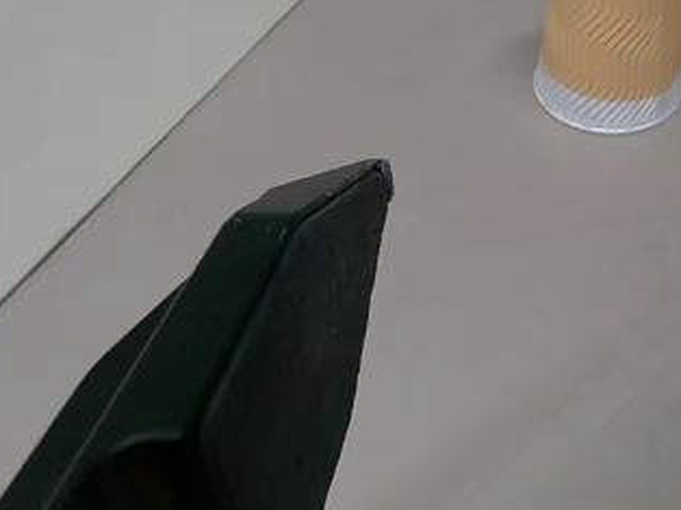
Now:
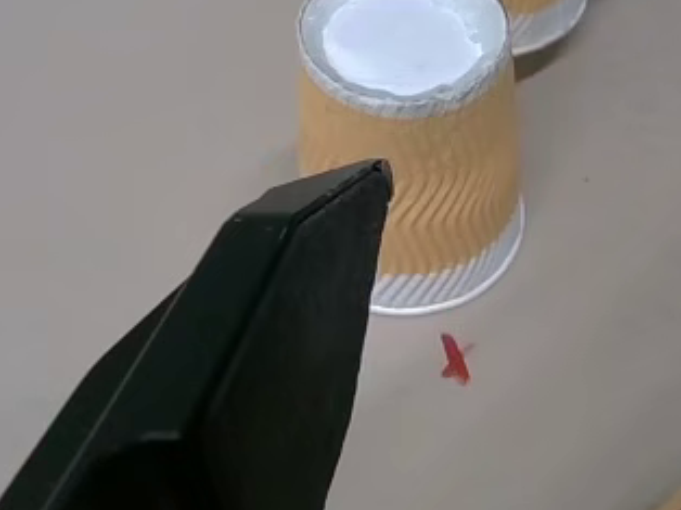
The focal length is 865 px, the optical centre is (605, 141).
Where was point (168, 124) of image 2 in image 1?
hidden
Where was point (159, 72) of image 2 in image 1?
hidden
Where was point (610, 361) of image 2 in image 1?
out of view
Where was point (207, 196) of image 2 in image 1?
hidden
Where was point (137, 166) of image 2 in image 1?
hidden
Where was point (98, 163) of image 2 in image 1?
hidden
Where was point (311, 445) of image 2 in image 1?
on the gripper
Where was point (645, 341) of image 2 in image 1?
out of view
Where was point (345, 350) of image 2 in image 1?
on the gripper
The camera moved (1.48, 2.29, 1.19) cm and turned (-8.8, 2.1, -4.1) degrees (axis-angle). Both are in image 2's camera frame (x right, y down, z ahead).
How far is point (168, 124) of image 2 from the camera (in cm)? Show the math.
Match in image 1: hidden, so can't triangulate
Estimated depth ≈ 28.2 cm
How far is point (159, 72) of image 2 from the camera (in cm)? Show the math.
Match in image 1: hidden, so can't triangulate
Estimated depth ≈ 29.5 cm
